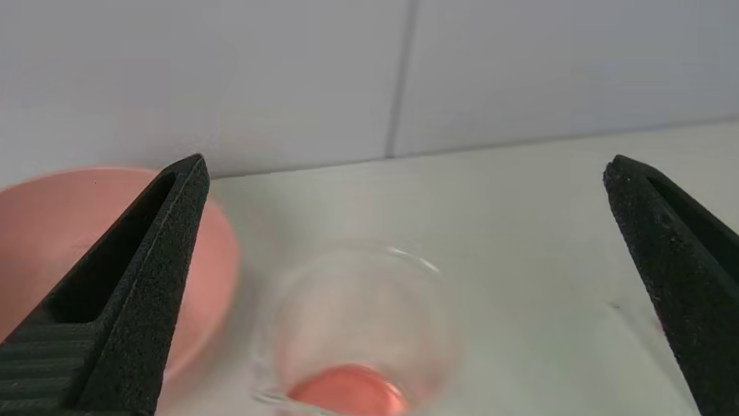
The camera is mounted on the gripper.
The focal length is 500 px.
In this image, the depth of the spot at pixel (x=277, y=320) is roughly 314 mm.
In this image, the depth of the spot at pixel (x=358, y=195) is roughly 398 mm.
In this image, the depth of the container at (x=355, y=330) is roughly 315 mm.
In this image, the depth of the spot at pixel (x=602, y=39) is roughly 409 mm.
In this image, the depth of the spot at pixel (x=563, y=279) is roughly 361 mm.
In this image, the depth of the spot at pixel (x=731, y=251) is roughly 86 mm.
